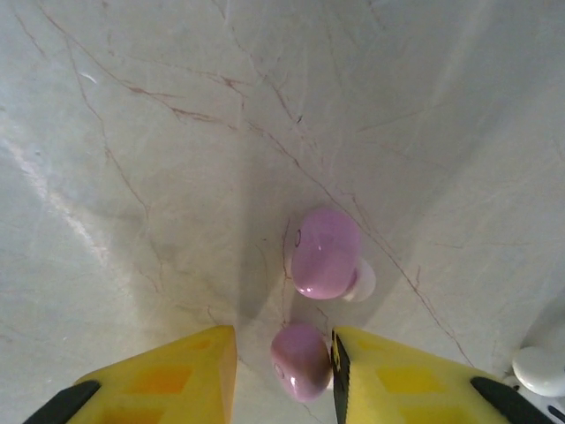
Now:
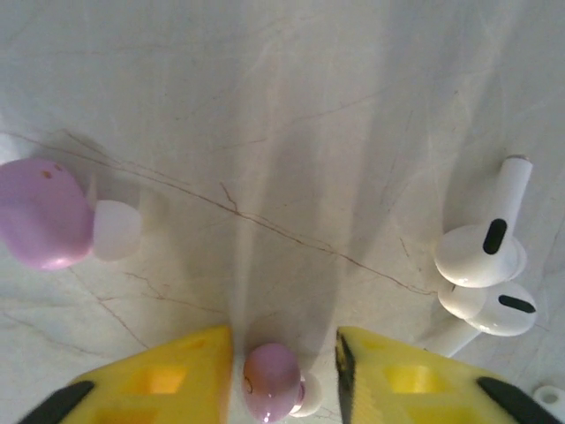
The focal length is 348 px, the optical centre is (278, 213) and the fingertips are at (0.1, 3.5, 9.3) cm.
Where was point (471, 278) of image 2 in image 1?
[540, 385]
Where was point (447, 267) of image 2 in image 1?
[522, 371]
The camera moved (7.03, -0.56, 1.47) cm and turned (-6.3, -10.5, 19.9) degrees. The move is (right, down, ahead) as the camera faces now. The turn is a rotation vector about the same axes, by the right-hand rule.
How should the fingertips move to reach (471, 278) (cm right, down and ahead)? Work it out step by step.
Match in image 1: (540, 385)
Lens distortion: small
With the camera's turn undone = (540, 385) rotated by (6.3, 10.5, -19.9) degrees = (690, 244)
Disparity in x = 690 - 471 = 219 px
Pixels from centre = 690 - 278 = 412 px
Depth = (focal length * move right - pixels from centre * move ahead) / disparity = (348 * 7.03 - 412 * 1.47) / 219 = (2446.44 - 605.64) / 219 = 1840.8 / 219 = 8.4 cm
Right of the camera = (x - centre x) * depth / focal length = (471 - 278) * 8.4 / 348 = 4.7 cm
Down from the camera = (y - centre y) * depth / focal length = (278 - 213) * 8.4 / 348 = 1.6 cm
Offset = (right, down, depth) - fingertips = (4.7, 1.6, 8.4) - (0.1, 3.5, 9.3) = (4.6, -1.9, -0.9) cm
Between the fingers? no
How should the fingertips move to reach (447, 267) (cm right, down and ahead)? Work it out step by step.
Match in image 1: (522, 371)
Lens distortion: small
With the camera's turn undone = (522, 371) rotated by (6.3, 10.5, -19.9) degrees = (662, 235)
Disparity in x = 662 - 447 = 215 px
Pixels from centre = 662 - 278 = 384 px
Depth = (focal length * move right - pixels from centre * move ahead) / disparity = (348 * 7.03 - 384 * 1.47) / 215 = (2446.44 - 564.48) / 215 = 1881.96 / 215 = 8.8 cm
Right of the camera = (x - centre x) * depth / focal length = (447 - 278) * 8.8 / 348 = 4.3 cm
Down from the camera = (y - centre y) * depth / focal length = (267 - 213) * 8.8 / 348 = 1.4 cm
Offset = (right, down, depth) - fingertips = (4.3, 1.4, 8.8) - (0.1, 3.5, 9.3) = (4.2, -2.1, -0.5) cm
Between the fingers? no
